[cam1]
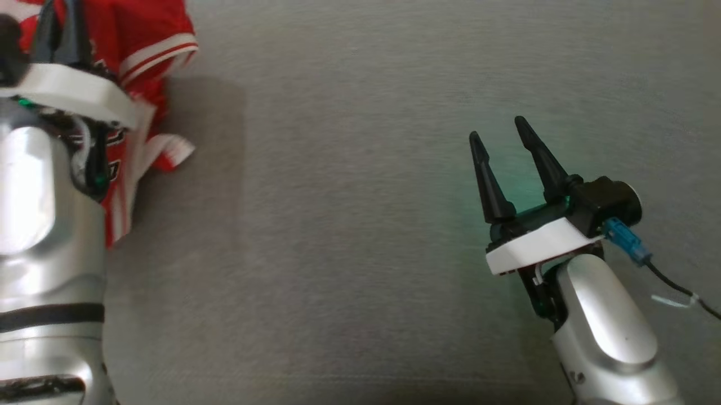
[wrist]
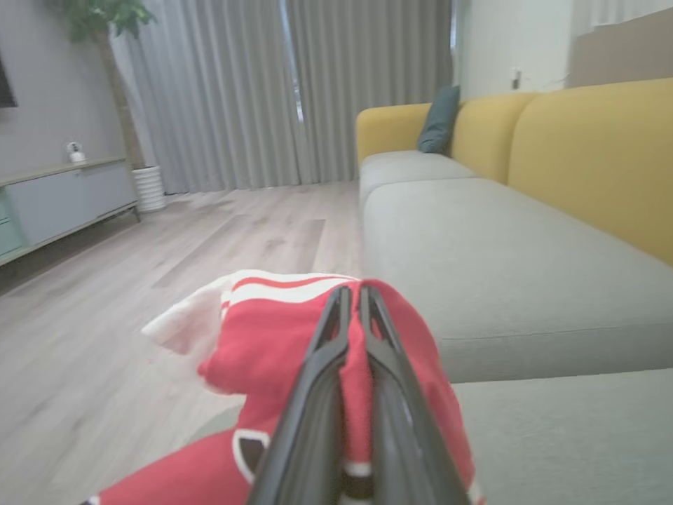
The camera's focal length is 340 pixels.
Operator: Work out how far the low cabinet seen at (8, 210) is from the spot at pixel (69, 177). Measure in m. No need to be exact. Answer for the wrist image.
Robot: 0.5
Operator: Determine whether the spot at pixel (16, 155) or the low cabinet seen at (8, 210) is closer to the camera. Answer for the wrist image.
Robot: low cabinet seen at (8, 210)
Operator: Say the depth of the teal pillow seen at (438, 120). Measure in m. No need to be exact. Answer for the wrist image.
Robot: 2.2
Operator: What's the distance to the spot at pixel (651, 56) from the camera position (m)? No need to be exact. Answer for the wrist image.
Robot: 1.0
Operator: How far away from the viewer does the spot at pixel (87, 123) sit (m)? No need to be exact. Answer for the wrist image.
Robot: 2.7
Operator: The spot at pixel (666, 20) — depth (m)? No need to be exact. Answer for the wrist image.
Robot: 1.0
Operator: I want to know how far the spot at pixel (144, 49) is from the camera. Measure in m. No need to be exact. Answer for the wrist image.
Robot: 3.3
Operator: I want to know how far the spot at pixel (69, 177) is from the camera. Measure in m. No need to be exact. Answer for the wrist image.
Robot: 2.1
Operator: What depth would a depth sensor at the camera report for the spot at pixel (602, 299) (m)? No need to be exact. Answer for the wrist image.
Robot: 0.5
